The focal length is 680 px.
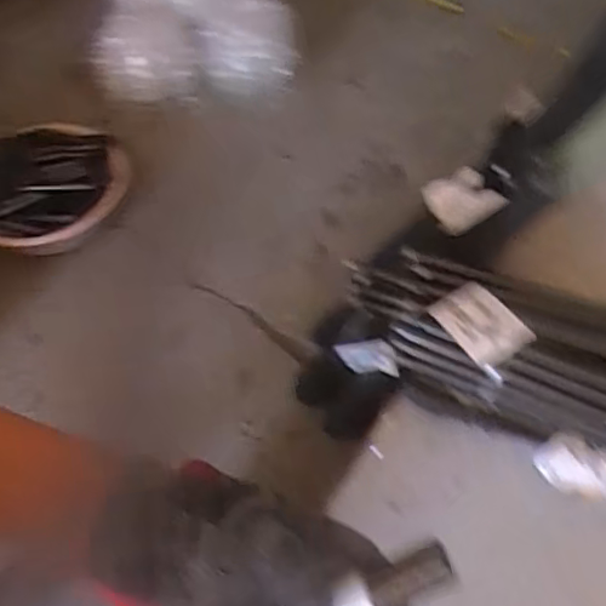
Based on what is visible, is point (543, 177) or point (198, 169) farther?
point (198, 169)

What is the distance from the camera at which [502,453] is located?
0.781 m

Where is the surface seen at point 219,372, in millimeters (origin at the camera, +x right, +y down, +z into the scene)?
(-192, 163, 1578)

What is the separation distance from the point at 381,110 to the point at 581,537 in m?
1.451

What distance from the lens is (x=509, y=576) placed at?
2.340 ft

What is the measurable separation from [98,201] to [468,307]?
107.1 cm

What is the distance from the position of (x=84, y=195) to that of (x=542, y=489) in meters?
1.278

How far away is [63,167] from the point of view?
65.58 inches

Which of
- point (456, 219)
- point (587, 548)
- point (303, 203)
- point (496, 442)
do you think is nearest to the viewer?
point (587, 548)

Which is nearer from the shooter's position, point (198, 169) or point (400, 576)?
point (400, 576)

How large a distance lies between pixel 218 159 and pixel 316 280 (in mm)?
638

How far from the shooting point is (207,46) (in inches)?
76.31

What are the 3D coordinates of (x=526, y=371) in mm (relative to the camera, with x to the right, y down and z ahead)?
(264, 81, 781)

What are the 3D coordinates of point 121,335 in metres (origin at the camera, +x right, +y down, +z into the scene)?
(-0.440, 0.079, 1.674)

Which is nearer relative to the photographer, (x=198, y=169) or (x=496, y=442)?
(x=496, y=442)

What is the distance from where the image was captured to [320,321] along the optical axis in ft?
4.994

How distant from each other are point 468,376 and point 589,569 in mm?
249

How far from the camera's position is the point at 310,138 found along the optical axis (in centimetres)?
196.1

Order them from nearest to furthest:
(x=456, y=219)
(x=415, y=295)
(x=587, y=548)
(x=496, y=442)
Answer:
(x=587, y=548) < (x=496, y=442) < (x=415, y=295) < (x=456, y=219)

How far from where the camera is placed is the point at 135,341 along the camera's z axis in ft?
5.417

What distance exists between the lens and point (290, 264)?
167.0 centimetres

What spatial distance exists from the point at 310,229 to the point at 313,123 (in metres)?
0.422

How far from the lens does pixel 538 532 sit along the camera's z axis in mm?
733
